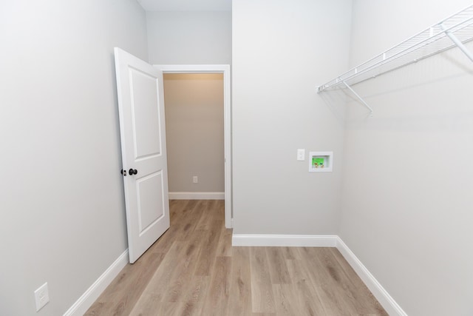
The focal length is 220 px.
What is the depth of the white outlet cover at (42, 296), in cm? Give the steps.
Edges: (47, 282), (37, 311)
Physical size: about 18.3 cm
Size in the image = sqrt((47 - 37)^2 + (311 - 282)^2) = 31 px
Distance = focal length * physical size / size in the image = 220 * 18.3 / 31 = 129.9 cm
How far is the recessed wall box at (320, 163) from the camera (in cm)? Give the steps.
Edges: (308, 161), (332, 161)
Physical size: about 25.7 cm
Size in the image = 332 - 308 = 24 px
Distance = focal length * physical size / size in the image = 220 * 25.7 / 24 = 235.6 cm
